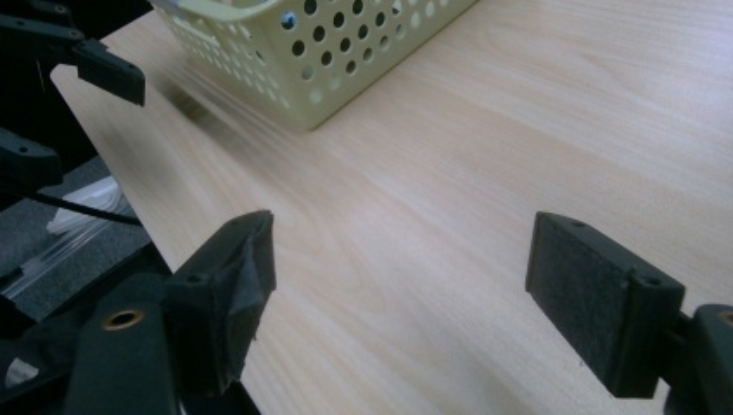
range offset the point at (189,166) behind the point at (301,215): 4.7 cm
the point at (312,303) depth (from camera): 17.2 cm
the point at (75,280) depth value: 123.4 cm
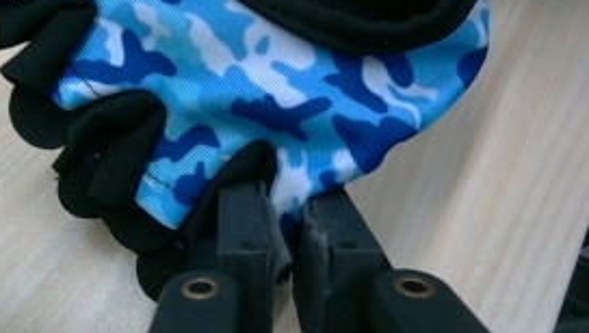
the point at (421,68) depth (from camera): 9.4 cm
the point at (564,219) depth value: 13.6 cm
